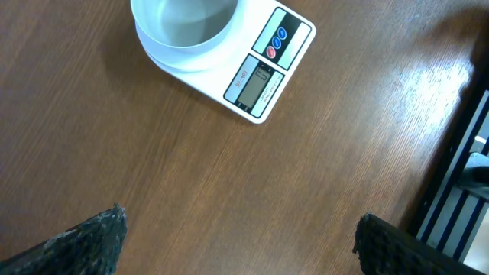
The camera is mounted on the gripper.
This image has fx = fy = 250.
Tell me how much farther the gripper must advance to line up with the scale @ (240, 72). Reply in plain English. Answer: I'd say 25.5 centimetres.
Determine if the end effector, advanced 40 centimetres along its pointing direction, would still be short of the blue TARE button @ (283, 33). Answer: No
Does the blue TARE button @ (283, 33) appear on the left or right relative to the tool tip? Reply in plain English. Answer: The blue TARE button @ (283, 33)? right.
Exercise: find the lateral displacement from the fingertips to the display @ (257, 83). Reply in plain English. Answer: Best guess: 1.6 centimetres right.
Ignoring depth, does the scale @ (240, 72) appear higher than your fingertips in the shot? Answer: Yes.
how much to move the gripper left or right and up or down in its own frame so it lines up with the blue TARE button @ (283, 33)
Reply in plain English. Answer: The gripper should go 5.0 centimetres right and 5.2 centimetres up.
